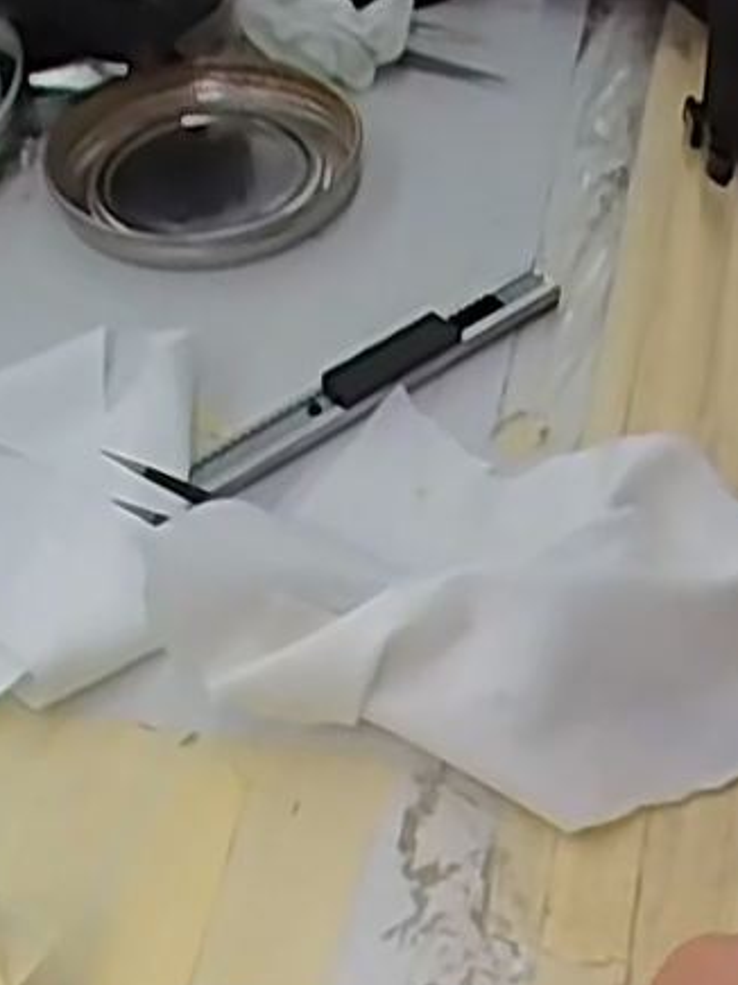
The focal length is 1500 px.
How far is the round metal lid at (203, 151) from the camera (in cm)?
38.1
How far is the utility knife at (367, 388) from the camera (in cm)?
32.7
